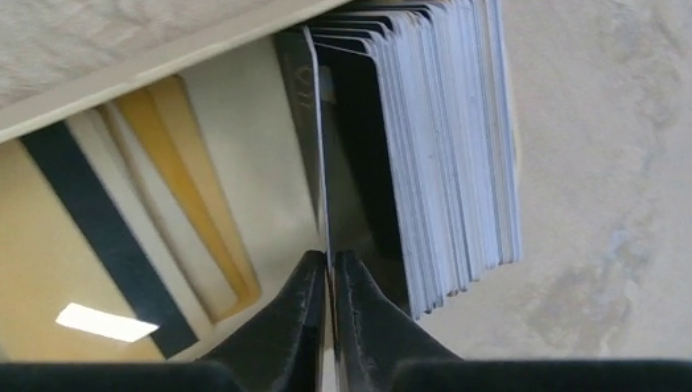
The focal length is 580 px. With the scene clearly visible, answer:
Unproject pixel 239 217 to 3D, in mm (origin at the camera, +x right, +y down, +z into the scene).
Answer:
(-37, 7, 196)

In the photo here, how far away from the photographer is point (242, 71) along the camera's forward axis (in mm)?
182

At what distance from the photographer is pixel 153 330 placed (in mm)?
192

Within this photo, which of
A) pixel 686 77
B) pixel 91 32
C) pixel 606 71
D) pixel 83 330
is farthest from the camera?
pixel 686 77

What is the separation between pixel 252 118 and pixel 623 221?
0.713 ft

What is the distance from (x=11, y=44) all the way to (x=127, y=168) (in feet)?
0.149

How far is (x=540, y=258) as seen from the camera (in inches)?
11.11

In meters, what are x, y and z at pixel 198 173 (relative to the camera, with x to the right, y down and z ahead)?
(-0.048, -0.007, 0.185)

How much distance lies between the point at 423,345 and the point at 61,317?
0.137 m

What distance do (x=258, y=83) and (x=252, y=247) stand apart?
0.187 feet

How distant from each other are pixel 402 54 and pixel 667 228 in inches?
10.37

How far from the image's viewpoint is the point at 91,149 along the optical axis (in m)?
0.167

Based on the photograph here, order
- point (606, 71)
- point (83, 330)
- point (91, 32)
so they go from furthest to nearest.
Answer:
point (606, 71), point (83, 330), point (91, 32)

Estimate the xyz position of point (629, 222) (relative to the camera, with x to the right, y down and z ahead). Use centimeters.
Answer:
(15.2, 1.4, 30.9)

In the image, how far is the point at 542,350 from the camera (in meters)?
0.306

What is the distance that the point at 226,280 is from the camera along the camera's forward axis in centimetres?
20.0

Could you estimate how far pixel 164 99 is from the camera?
0.567 feet

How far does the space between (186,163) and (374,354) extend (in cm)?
12.0

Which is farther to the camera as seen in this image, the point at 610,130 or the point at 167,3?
the point at 610,130

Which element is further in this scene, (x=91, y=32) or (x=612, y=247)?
(x=612, y=247)

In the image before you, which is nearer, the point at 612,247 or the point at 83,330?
the point at 83,330

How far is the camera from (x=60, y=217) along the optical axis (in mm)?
168

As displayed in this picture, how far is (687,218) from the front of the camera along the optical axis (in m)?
0.335
